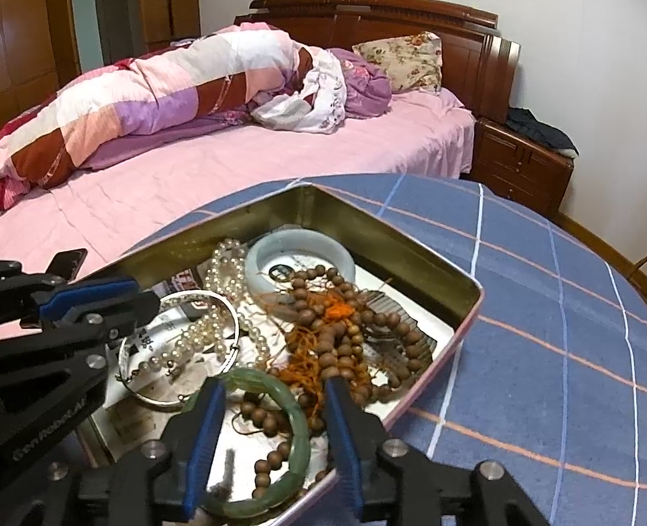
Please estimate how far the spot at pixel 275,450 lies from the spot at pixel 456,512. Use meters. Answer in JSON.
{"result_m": 0.089}
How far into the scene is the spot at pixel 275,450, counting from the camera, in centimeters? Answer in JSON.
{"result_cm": 12.8}
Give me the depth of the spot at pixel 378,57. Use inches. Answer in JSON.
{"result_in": 57.8}
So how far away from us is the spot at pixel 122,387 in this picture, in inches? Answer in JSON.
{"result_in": 5.5}
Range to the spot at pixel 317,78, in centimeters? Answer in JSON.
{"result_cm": 97.9}
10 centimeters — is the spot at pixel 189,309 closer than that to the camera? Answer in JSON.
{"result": false}
